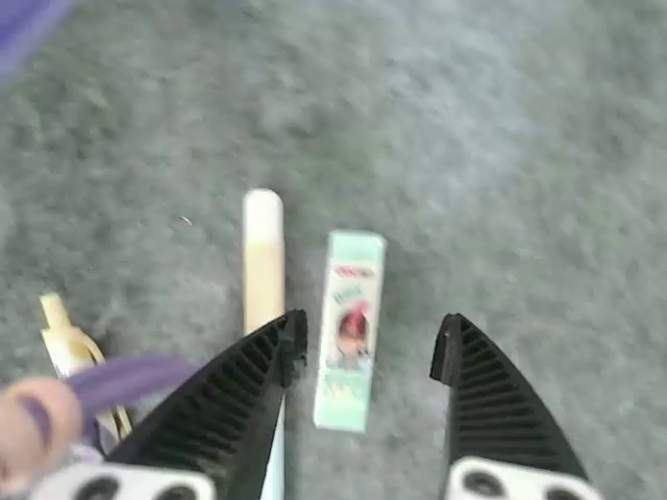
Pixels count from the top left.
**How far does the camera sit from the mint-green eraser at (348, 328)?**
14.6 centimetres

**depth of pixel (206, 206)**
15.7 centimetres

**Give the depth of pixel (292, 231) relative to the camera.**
15.7 centimetres

